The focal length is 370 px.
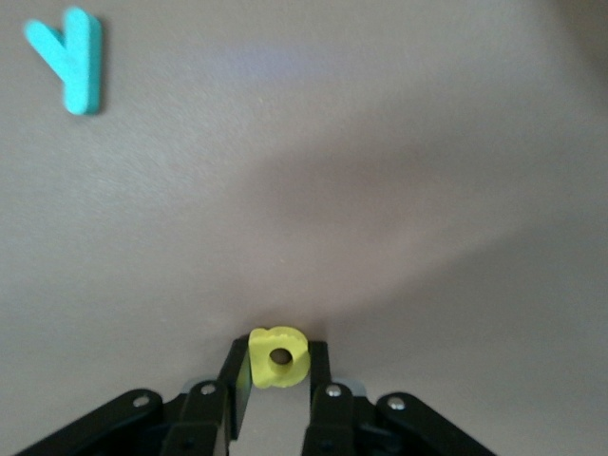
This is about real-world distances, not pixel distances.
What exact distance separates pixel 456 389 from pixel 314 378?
0.233ft

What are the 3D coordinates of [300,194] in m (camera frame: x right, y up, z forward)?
(-0.002, 0.014, 0.143)

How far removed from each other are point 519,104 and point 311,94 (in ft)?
0.248

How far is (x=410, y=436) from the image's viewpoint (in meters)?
0.097

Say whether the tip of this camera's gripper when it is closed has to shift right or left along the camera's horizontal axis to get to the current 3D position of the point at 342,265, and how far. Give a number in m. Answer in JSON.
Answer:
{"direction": "right", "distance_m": 0.025}

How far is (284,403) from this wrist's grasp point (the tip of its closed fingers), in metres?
0.018

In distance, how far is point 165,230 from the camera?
0.485 ft

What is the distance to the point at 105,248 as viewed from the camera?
15.1cm

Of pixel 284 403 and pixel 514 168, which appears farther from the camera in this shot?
pixel 284 403

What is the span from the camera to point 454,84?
0.433 feet

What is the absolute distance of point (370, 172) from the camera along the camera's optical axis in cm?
14.0

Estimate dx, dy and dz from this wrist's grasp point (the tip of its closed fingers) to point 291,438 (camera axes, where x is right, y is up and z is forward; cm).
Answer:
(0.4, -3.5, 0.2)

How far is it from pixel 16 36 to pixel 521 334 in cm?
22.8

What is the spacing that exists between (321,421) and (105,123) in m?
0.130

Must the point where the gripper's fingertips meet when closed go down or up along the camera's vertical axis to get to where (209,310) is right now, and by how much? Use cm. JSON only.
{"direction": "up", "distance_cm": 2.6}

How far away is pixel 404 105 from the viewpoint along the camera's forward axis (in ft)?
0.440

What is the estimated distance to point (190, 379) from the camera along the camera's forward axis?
162mm

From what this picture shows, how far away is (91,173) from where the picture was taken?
0.474 feet

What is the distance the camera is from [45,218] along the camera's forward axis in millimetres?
149

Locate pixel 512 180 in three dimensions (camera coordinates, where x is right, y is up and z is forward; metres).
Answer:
(0.078, 0.018, 0.138)

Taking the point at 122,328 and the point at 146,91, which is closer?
the point at 146,91

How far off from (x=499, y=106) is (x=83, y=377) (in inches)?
8.14

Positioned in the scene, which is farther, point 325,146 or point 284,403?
point 284,403

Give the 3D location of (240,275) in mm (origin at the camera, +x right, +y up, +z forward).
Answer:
(-27, -19, 151)
